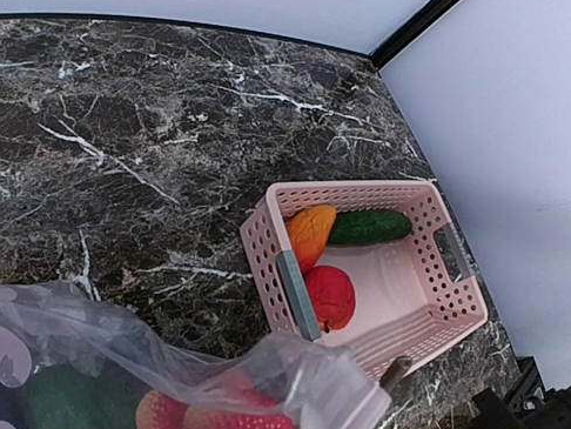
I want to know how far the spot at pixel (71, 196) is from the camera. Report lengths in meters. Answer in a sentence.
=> The camera is 0.342 m from the spot at pixel (71, 196).
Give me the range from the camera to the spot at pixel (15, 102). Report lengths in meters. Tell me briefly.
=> 0.342 m from the camera.
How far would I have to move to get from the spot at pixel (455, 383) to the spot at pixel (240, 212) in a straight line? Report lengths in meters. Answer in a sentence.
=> That's roughly 0.391 m.
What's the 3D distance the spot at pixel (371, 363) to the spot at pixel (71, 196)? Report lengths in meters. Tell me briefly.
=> roughly 0.370 m
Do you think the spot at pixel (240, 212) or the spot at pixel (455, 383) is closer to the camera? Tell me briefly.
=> The spot at pixel (240, 212).
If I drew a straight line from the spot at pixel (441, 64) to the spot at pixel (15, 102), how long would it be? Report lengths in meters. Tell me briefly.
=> Straight line: 0.761 m.
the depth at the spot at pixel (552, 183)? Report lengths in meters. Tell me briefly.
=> Close to 0.617 m.
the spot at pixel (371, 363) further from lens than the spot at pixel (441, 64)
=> no
